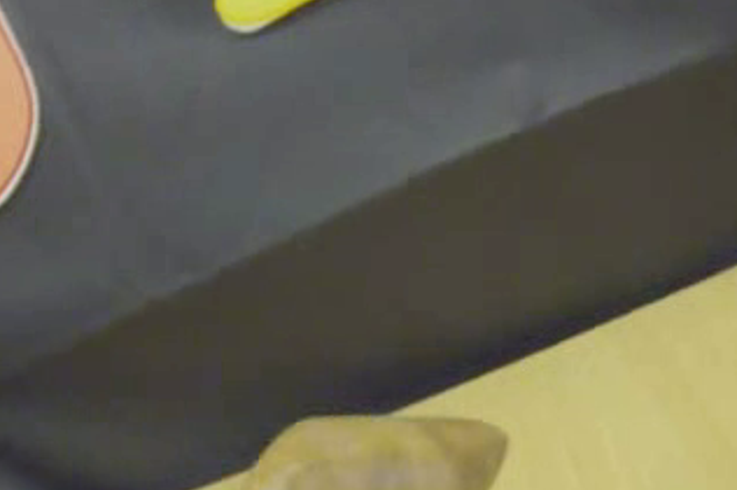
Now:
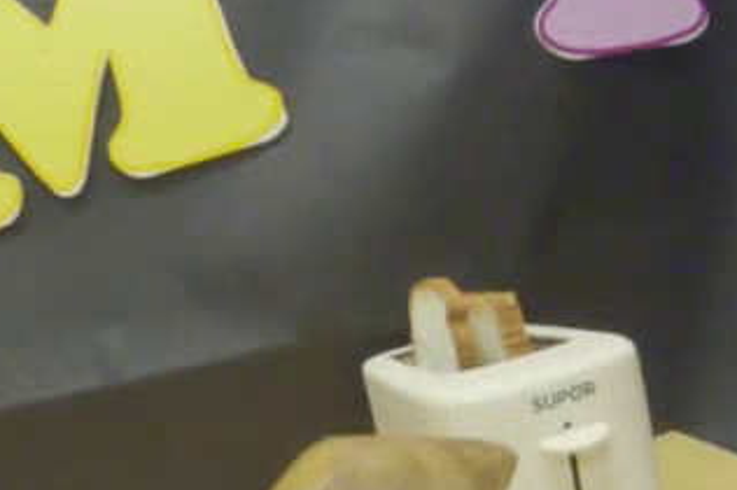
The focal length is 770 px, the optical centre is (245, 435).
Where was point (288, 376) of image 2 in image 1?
[722, 104]
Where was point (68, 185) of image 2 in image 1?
out of view
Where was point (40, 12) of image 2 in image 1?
out of view
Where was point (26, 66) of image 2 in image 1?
out of view
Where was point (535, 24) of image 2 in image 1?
out of view
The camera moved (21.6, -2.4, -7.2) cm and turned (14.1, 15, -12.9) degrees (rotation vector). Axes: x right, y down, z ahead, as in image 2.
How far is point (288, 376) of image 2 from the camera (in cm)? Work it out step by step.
Match in image 1: (722, 104)
Lens distortion: too large to triangulate
Estimated depth ≈ 61.8 cm
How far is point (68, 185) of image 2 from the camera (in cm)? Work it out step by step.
Match in image 1: out of view, so can't triangulate
Estimated depth ≈ 60.4 cm
